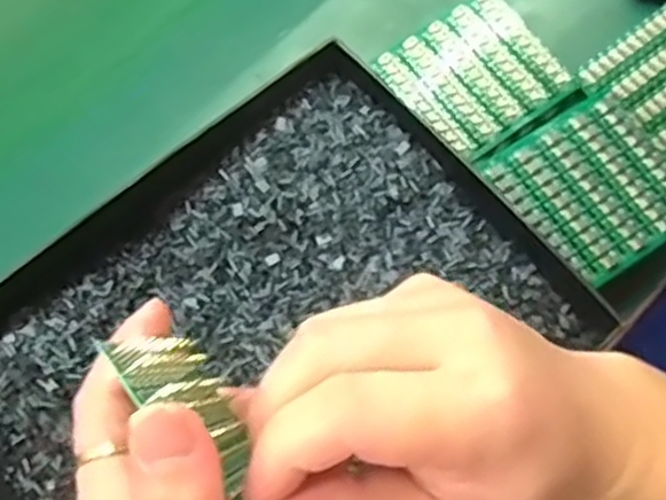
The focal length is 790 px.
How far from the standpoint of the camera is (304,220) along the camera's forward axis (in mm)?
362

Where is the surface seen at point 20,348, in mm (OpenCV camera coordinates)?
(-132, 41, 336)

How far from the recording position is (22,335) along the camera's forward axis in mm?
338

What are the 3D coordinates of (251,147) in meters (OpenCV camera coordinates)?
(-0.037, -0.047, 0.364)

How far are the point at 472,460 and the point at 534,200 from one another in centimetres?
20.6

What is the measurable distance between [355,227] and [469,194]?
5.3cm

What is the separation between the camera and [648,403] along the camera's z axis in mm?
277

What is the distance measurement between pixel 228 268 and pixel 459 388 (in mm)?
172

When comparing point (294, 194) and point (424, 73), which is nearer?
point (294, 194)

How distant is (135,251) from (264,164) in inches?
2.76

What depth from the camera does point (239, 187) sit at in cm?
36.2

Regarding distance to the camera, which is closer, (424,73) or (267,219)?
(267,219)

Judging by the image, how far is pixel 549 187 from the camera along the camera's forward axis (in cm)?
39.8

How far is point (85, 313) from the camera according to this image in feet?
1.140

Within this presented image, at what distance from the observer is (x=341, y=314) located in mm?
243

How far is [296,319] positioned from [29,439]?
4.84 inches

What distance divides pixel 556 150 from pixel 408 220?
101mm

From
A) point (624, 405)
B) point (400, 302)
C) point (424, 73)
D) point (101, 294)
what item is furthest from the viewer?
point (424, 73)

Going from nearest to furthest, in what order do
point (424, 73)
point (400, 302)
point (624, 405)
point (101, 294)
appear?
point (400, 302) → point (624, 405) → point (101, 294) → point (424, 73)

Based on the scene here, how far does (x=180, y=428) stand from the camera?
211mm

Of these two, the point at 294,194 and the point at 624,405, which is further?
the point at 294,194

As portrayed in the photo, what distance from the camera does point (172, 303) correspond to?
35.8cm

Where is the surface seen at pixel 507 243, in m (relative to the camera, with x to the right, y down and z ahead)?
(0.077, -0.003, 0.353)
